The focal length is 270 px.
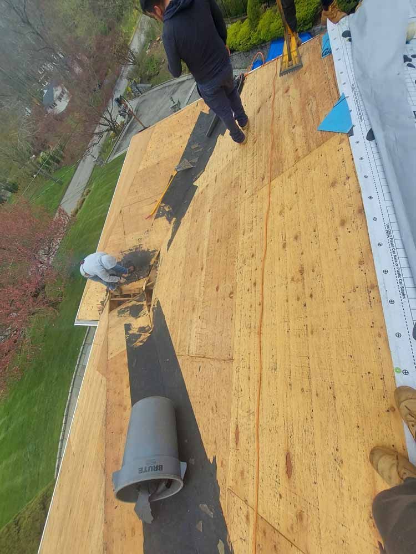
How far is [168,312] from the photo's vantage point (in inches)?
142

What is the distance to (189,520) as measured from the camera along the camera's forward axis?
2.38 m

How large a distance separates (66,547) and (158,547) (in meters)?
1.63

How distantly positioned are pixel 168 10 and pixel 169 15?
27 mm

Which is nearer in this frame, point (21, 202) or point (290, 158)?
point (290, 158)

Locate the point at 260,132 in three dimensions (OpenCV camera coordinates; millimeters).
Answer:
(656, -1808, 3414)

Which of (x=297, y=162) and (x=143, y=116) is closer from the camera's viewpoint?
(x=297, y=162)

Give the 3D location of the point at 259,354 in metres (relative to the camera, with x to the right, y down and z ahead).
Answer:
(0.45, 0.68, 2.38)

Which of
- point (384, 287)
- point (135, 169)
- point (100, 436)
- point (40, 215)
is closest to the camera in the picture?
point (384, 287)

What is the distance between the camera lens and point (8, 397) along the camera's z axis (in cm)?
947

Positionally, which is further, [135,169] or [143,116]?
[143,116]

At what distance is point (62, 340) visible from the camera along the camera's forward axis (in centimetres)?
906

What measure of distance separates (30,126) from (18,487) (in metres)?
21.7

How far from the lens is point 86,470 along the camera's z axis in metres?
3.40

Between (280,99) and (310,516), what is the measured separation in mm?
4057

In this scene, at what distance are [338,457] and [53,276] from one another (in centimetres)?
1033

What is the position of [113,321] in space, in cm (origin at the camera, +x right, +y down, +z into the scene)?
(-146, 69, 424)

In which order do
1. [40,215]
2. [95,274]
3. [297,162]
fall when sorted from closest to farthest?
[297,162], [95,274], [40,215]

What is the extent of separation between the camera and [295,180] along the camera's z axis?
2717mm

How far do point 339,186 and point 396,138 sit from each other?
1.68 ft

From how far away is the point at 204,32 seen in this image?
2.20 m

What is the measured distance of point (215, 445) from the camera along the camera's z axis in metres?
2.45

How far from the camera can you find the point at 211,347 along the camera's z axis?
284 centimetres
